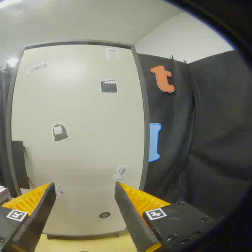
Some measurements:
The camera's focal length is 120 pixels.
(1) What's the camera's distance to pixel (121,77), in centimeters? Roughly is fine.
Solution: Approximately 32 centimeters.
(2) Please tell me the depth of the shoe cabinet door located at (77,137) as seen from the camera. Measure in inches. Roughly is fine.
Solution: Depth: 11 inches.
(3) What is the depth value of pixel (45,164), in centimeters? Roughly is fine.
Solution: Looks like 24 centimeters.
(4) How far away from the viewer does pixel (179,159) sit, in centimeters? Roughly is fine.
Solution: Around 89 centimeters.
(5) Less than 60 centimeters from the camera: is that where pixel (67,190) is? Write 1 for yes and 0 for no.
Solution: 1
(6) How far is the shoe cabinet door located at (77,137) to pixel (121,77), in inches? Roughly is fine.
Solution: Around 9 inches.
